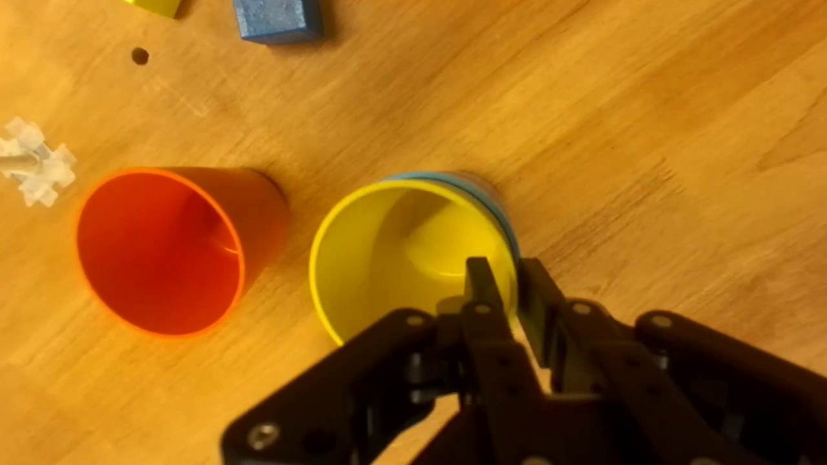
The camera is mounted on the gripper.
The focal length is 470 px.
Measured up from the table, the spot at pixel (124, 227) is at 6 cm.
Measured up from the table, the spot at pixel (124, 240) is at 6 cm.
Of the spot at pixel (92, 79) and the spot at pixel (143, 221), the spot at pixel (143, 221) is higher.
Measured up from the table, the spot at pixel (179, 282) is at 5 cm.
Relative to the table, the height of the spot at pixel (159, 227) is 3 cm.
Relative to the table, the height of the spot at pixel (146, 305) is 7 cm.
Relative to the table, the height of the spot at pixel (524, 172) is 0 cm.
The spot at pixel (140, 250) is 5 cm above the table.
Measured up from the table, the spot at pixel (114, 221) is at 7 cm.
